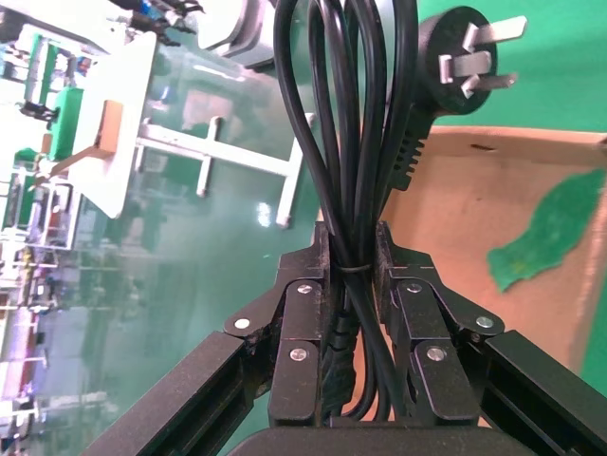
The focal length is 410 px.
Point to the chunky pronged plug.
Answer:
(461, 58)

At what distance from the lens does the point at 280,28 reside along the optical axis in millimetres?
142

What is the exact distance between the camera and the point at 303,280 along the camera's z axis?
0.412 ft

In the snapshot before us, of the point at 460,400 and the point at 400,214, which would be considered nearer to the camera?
the point at 460,400

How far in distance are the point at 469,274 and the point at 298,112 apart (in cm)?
22.4

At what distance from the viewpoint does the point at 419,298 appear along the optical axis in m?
0.113

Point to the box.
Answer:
[512,313]

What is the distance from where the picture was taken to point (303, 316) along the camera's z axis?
0.354ft

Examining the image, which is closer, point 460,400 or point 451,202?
point 460,400

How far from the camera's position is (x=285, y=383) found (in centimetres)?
8.7

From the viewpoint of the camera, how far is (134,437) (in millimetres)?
78

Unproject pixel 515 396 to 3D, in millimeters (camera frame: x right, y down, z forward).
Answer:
(50, 39, 93)

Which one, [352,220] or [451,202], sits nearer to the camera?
[352,220]

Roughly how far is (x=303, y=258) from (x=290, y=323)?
0.038 meters

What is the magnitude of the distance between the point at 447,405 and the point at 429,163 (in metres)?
0.298

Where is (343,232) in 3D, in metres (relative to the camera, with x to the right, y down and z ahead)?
(0.014, 0.002, 0.146)

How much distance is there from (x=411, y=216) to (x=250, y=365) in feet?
0.935

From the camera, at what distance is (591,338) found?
0.783 feet

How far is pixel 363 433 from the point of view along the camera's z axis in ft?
0.230
